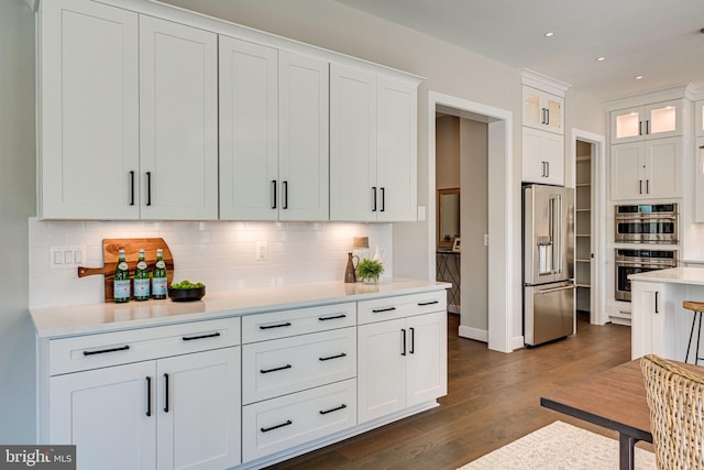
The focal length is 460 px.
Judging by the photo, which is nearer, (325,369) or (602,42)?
(325,369)

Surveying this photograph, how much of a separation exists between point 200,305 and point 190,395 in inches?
18.1

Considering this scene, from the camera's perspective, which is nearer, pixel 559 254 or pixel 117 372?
pixel 117 372

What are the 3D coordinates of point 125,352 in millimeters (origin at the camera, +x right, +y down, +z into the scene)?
(-1007, 524, 2062)

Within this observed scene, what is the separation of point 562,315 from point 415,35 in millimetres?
3591

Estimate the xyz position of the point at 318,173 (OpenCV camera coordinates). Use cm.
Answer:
(-22, -40, 301)

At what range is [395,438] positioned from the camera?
2.96 metres

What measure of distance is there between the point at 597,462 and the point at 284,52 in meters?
3.03

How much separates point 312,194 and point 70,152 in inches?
52.9

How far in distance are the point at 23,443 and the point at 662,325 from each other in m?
4.56

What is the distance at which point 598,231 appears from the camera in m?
6.43

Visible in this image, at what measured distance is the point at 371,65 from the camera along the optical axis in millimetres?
3273

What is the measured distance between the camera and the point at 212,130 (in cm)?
257

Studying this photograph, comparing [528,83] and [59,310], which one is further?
[528,83]

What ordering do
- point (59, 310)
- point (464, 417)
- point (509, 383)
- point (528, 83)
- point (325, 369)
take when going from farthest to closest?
point (528, 83), point (509, 383), point (464, 417), point (325, 369), point (59, 310)

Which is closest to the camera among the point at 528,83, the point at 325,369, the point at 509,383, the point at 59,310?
the point at 59,310

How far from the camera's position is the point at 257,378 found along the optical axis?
247 centimetres

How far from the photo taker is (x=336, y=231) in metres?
3.54

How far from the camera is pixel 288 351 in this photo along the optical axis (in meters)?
2.58

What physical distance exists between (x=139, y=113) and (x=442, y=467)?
251 cm

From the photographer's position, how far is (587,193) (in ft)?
23.4

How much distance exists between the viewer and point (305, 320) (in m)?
2.65

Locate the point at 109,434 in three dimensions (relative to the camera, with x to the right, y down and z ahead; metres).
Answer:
(-1.07, 0.87, 2.03)
